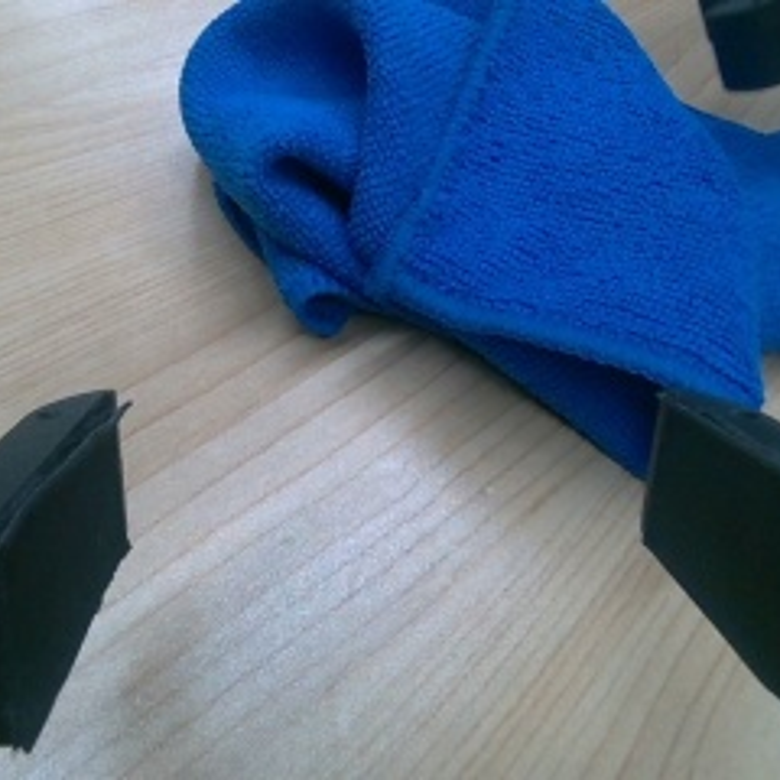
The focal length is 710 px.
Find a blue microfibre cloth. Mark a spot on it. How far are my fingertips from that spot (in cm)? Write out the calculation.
Where the fingertips would meet: at (373, 430), depth ≈ 11.2 cm
Blue microfibre cloth: at (479, 186), depth ≈ 15.1 cm
Ahead = object depth − fingertip depth = 15.1 − 11.2 = 3.9 cm
Right of the fingertips ≈ 2.6 cm
Down from the fingertips ≈ -5.0 cm
Straight-line distance = √(ahead² + right² + down²) = √(3.9² + 2.6² + (-5.0)²) = 6.9 cm
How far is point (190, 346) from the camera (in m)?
0.16
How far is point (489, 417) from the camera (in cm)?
15.9
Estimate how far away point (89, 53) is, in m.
0.23
